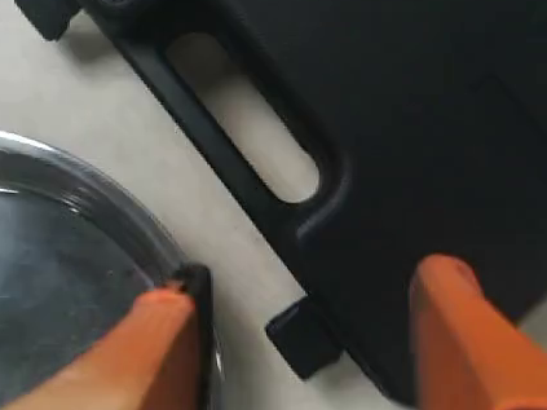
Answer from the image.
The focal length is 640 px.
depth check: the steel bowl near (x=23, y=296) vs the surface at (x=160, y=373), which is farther steel bowl near (x=23, y=296)
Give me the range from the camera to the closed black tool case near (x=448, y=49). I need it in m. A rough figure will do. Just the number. 0.25
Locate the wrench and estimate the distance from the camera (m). not in view
